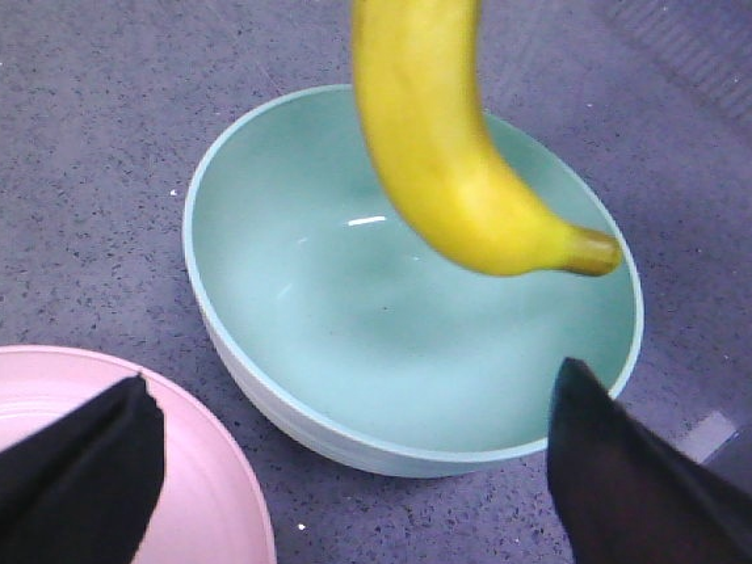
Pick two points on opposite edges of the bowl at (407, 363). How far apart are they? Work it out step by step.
True span ≈ 18.3 cm
Edge pixels: (184, 242), (640, 337)
Apparent span = √((640 − 184)² + (337 − 242)²) = 466 px
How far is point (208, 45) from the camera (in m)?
0.460
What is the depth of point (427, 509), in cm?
29.9
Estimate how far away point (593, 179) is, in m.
0.474
